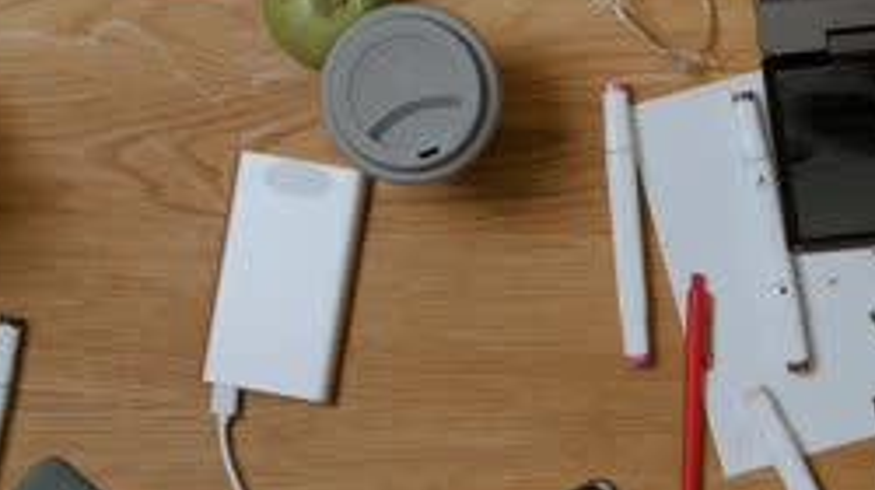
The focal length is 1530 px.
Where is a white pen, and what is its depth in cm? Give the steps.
Location: (771, 236)
Opposite edges: (743, 92), (799, 372)
Span in the image = sqrt((799 - 743)**2 + (372 - 92)**2) = 286 px
True span ~ 15.0 cm
Depth = focal length * true span / span in the image = 1530 * 15.0 / 286 = 80.2 cm
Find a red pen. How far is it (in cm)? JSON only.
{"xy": [694, 407], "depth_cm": 79.8}
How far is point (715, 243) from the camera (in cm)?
81.4
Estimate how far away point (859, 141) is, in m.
0.748
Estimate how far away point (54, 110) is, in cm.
82.8
